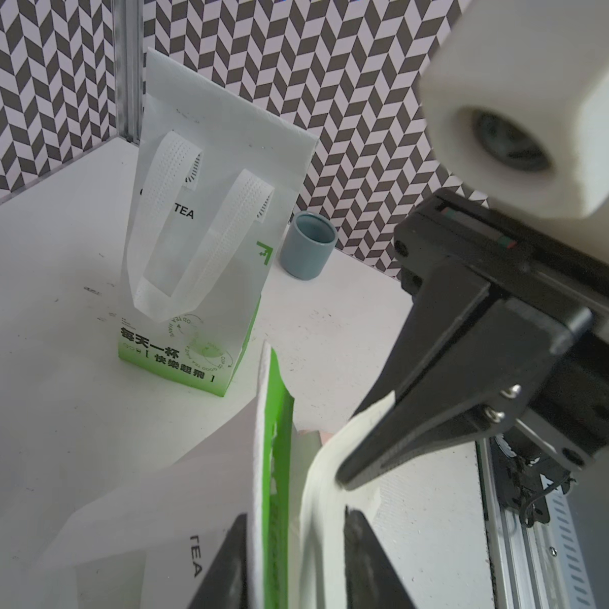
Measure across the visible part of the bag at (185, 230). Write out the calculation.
Real size: about 25.8 cm
Edges: (139, 365), (233, 94)
Size in the image = sqrt((233 - 139)^2 + (365 - 94)^2) = 287 px
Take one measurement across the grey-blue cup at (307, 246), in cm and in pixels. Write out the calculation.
Real size: about 10.2 cm
Edges: (296, 276), (320, 215)
Size in the image = sqrt((320 - 296)^2 + (276 - 215)^2) = 66 px
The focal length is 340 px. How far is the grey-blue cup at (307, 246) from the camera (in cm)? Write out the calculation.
Depth = focal length * real size / size in the image = 340 * 10.2 / 66 = 52.5 cm
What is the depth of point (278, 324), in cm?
47.7
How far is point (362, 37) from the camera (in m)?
0.488
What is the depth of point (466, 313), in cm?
11.0
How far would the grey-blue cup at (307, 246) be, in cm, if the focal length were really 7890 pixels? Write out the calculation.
Depth = focal length * real size / size in the image = 7890 * 10.2 / 66 = 1219.4 cm
